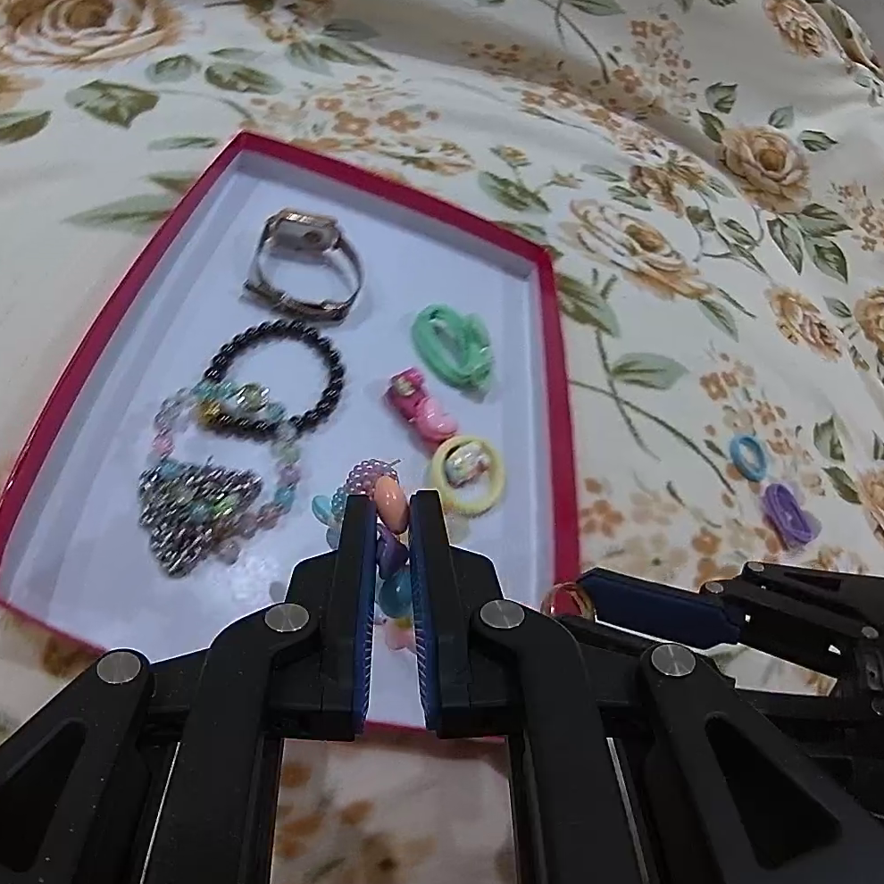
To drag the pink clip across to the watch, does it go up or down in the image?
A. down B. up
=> B
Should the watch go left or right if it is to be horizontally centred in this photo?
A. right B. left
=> A
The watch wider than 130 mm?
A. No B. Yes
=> A
